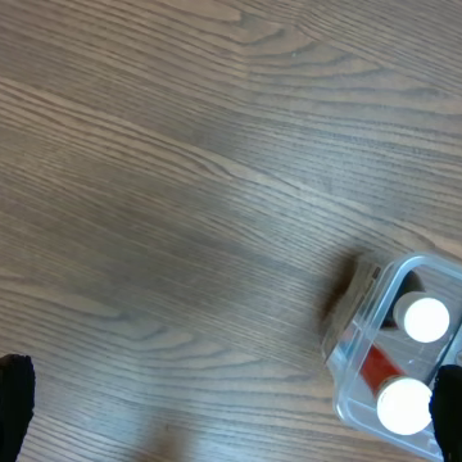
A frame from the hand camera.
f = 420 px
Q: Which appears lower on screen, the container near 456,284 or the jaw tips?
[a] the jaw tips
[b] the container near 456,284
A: [a]
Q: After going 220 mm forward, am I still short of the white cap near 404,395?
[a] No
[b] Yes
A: [a]
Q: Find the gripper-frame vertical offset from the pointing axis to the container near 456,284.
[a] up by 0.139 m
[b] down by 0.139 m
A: [b]
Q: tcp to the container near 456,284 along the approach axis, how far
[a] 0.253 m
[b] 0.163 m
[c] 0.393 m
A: [a]
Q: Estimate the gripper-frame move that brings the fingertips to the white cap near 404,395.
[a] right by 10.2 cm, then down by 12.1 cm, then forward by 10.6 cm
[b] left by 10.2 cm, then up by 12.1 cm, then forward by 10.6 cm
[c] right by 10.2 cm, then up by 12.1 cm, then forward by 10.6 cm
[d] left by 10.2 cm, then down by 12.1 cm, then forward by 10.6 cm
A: [a]
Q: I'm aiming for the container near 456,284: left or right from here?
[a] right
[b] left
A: [a]
